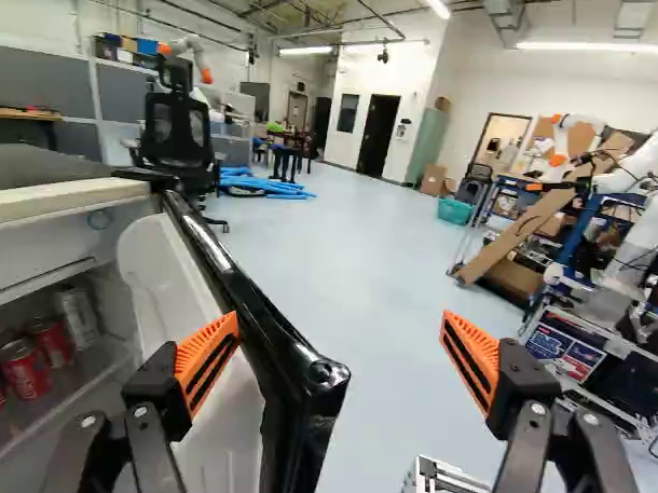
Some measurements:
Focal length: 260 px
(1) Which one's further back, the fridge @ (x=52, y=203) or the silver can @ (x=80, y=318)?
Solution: the silver can
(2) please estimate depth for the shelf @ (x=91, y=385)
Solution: 51.9 cm
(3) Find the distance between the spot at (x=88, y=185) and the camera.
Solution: 36.1 cm
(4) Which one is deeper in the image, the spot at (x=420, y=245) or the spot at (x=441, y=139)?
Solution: the spot at (x=441, y=139)
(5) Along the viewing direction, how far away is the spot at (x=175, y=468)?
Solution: 8.3 cm
